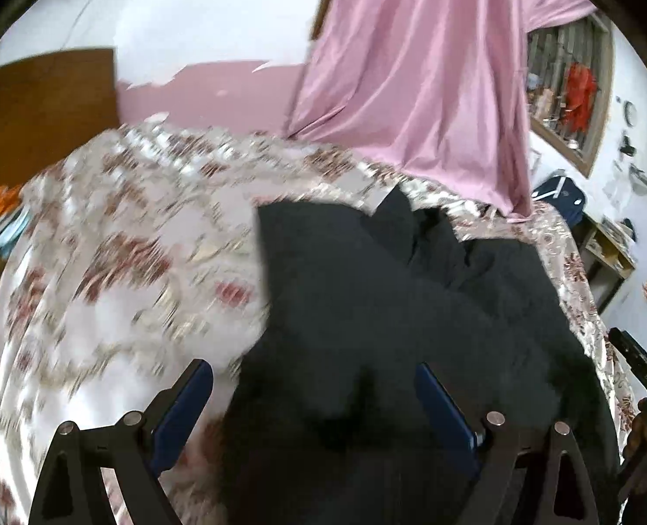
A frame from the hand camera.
Query: Does this frame include the floral bedspread?
Result: Yes.
Query: Point to the large black garment, then give the depth in cm.
Result: (362, 300), 24 cm
Query: How far off is the point at (274, 348) from whoever took this picture, in cm? A rough figure will do.
Result: Around 18 cm.
Query: Give a pixel on a pink curtain, and its distance along the optical axis in cm.
Result: (414, 86), 86 cm
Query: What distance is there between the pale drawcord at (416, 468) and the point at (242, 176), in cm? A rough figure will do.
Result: I can't see the pale drawcord here.
